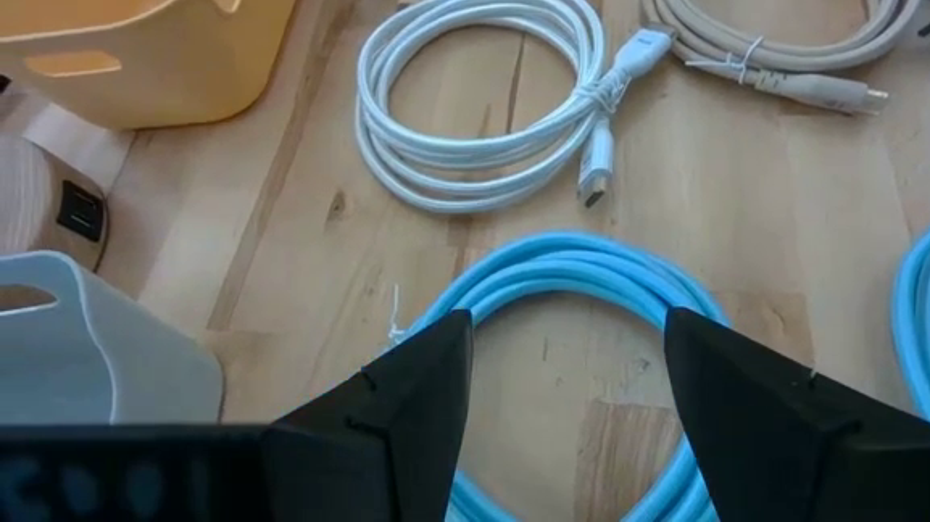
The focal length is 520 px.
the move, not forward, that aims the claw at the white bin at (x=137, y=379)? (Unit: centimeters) 13.9 centimetres to the left / 4.9 centimetres down.
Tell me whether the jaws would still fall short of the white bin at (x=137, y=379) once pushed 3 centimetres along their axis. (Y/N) Y.
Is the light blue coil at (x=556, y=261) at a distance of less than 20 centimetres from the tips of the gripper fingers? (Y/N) Y.
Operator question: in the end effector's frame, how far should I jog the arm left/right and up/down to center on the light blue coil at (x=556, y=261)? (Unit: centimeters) 0.4 centimetres to the right / 2.6 centimetres down.
